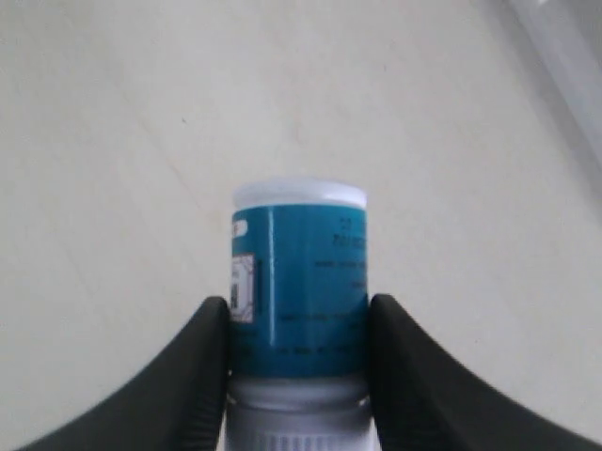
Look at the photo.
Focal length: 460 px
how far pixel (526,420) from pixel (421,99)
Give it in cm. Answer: 20.9 cm
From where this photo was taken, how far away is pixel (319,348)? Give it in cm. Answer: 10.1 cm
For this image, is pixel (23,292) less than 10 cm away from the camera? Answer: No
